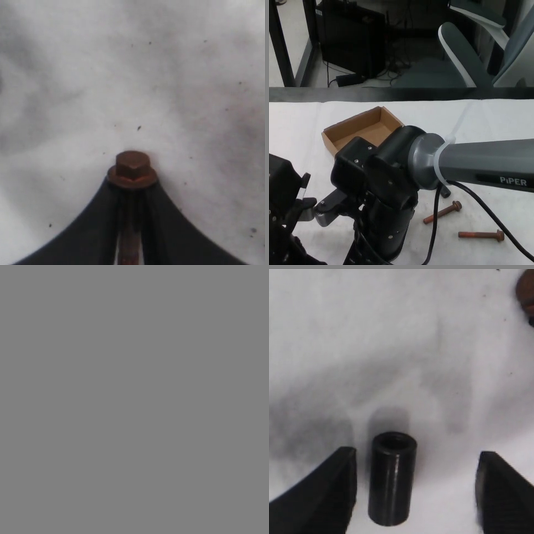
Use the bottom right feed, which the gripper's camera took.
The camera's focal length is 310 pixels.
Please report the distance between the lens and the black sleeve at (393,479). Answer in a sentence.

It's about 111 millimetres away.

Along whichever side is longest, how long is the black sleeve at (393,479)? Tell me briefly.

Roughly 35 millimetres at its longest.

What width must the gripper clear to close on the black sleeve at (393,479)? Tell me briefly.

About 16 millimetres.

